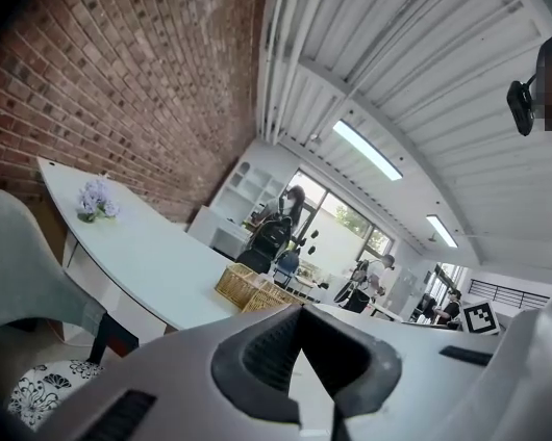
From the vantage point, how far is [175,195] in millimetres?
1865

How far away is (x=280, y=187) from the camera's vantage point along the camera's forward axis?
307.9 cm

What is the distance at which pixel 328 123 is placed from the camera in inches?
88.37

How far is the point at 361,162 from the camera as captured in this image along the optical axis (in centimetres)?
263.1

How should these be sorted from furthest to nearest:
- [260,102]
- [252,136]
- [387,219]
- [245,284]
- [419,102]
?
[387,219], [252,136], [260,102], [419,102], [245,284]

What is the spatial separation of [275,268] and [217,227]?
4.569ft

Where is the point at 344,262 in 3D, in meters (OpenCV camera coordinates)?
(1.773, 1.114, 3.786)

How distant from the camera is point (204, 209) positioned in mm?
2542

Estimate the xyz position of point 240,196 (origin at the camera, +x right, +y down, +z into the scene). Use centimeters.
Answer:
(-70.7, -48.0, 308.2)

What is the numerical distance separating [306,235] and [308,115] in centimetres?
255.4

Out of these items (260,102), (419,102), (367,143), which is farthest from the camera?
(260,102)

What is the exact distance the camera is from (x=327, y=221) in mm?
3779

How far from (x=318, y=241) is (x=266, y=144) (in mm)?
2583

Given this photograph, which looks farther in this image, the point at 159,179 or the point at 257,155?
the point at 257,155

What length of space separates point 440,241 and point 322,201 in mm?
3476

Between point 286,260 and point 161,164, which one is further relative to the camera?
point 286,260

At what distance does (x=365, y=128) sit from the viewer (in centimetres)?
189.8

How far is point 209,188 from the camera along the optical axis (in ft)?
8.996

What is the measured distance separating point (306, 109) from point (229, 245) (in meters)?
2.874

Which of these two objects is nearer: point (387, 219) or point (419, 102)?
point (419, 102)

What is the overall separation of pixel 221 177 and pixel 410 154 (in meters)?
3.100

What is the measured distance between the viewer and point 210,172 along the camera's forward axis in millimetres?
2419

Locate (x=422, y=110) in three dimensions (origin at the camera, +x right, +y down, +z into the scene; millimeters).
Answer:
(1570, -1274, 1098)
